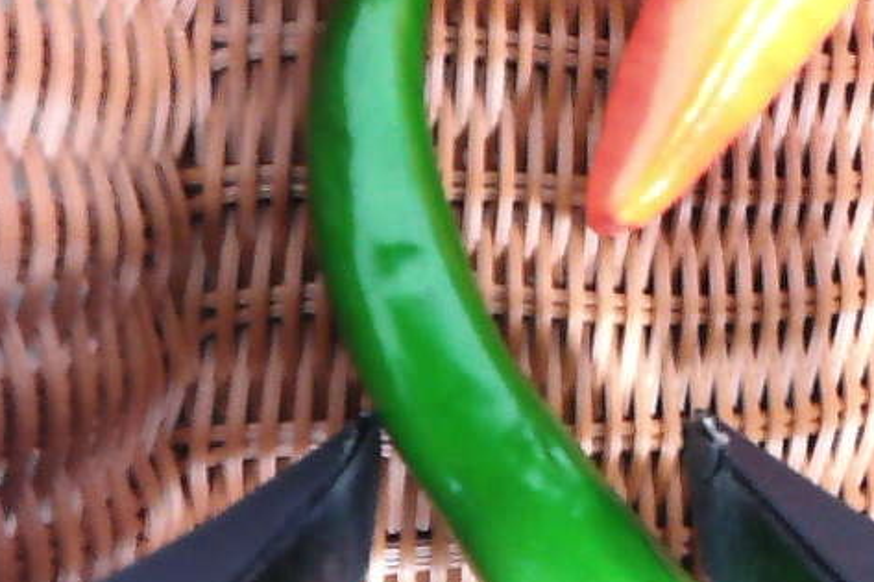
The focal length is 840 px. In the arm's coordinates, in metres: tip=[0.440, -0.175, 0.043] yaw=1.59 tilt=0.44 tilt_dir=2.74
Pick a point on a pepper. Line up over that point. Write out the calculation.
Pepper: at (438, 363)
Going straight down, the gripper lands at: (518, 426)
Error right in the picture ≈ -0.016 m
Error up in the picture ≈ 0.013 m
Picture right, in the arm's axes = (cos(yaw), sin(yaw)) = (cos(1.59), sin(1.59)) = (-0.019, 1.000)
Picture up, in the arm's axes = (-sin(yaw), cos(yaw)) = (-1.000, -0.019)
Move = error right × picture right + error up × picture up = -0.016 × (-0.019, 1.000) + 0.013 × (-1.000, -0.019) = (-0.013, -0.016) m
New position = tip + move = (0.440, -0.175) + (-0.013, -0.016) = (0.427, -0.191) m
Distance to move = √((-0.013)² + (-0.016)²) = 0.021 m
Lined up before moving (within 0.02 m)? 0.021 ≥ 0.02, so no
